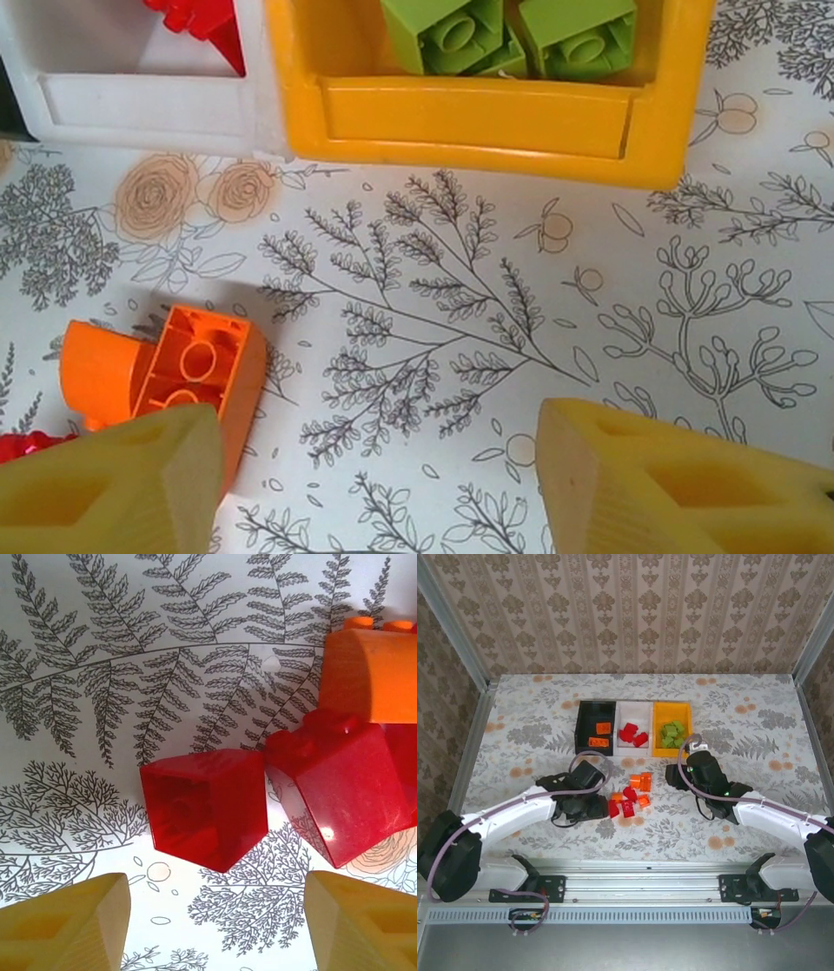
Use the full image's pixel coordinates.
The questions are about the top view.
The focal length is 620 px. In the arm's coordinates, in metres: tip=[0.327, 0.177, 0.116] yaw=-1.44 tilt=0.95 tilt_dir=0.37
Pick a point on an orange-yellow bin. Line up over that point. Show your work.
Orange-yellow bin: at (495, 115)
Where the gripper would land: (487, 466)
Error right in the picture ≈ 0.018 m
Error up in the picture ≈ 0.089 m
Picture right, in the arm's axes = (cos(yaw), sin(yaw)) = (cos(-1.44), sin(-1.44)) = (0.130, -0.991)
Picture up, in the arm's axes = (-sin(yaw), cos(yaw)) = (0.991, 0.130)
Move = error right × picture right + error up × picture up = 0.018 × (0.130, -0.991) + 0.089 × (0.991, 0.130) = (0.091, -0.006) m
New position = tip + move = (0.327, 0.177) + (0.091, -0.006) = (0.418, 0.171) m
Length of the move = √(0.091² + (-0.006)²) = 0.091 m
Already lined up (within 0.02 m)? 0.091 ≥ 0.02, so no
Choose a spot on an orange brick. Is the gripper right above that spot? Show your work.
Orange brick: at (193, 377)
Where the gripper would land: (487, 466)
Error right in the picture ≈ -0.087 m
Error up in the picture ≈ 0.028 m
Picture right, in the arm's axes = (cos(yaw), sin(yaw)) = (cos(-1.44), sin(-1.44)) = (0.130, -0.991)
Picture up, in the arm's axes = (-sin(yaw), cos(yaw)) = (0.991, 0.130)
Move = error right × picture right + error up × picture up = -0.087 × (0.130, -0.991) + 0.028 × (0.991, 0.130) = (0.016, 0.090) m
New position = tip + move = (0.327, 0.177) + (0.016, 0.090) = (0.343, 0.267) m
Length of the move = √(0.016² + 0.090²) = 0.091 m
Lined up (within 0.02 m)? 0.091 ≥ 0.02, so no
